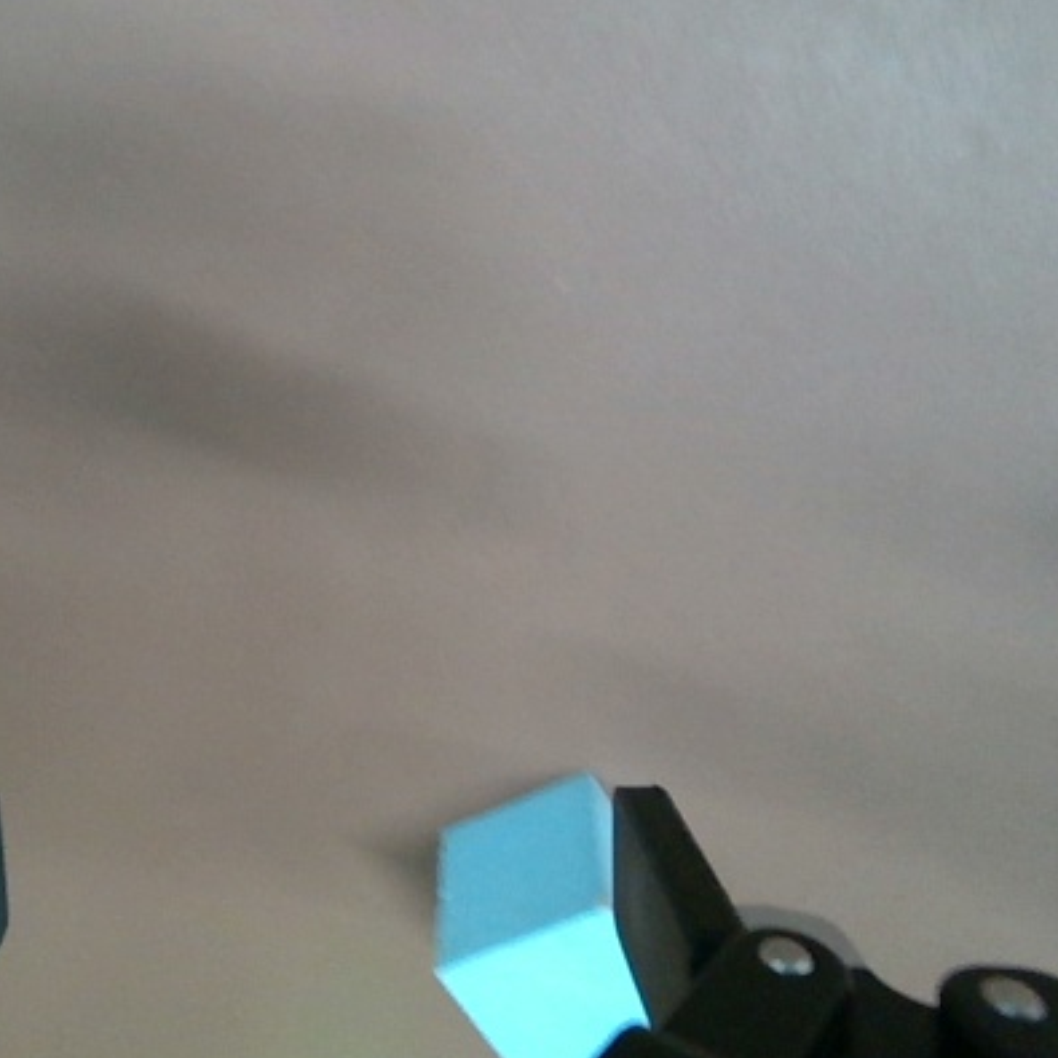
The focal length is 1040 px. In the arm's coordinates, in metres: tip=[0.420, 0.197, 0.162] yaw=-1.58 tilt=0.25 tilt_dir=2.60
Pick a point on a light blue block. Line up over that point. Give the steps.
Light blue block: pixel (529, 952)
Going straight down, the gripper lands at: (405, 448)
Error right in the image ≈ 0.042 m
Error up in the image ≈ -0.133 m
Image right, in the arm's axes = (cos(yaw), sin(yaw)) = (cos(-1.58), sin(-1.58)) = (-0.009, -1.000)
Image up, in the arm's axes = (-sin(yaw), cos(yaw)) = (1.000, -0.009)
Move = error right · image right + error up · image up = 0.042 · (-0.009, -1.000) + (-0.133) · (1.000, -0.009) = (-0.133, -0.041) m
Target = tip + move = (0.420, 0.197) + (-0.133, -0.041) = (0.287, 0.156) m
Distance to move = √((-0.133)² + (-0.041)²) = 0.139 m
Lined up to begin with (within 0.02 m)? 0.139 ≥ 0.02, so no
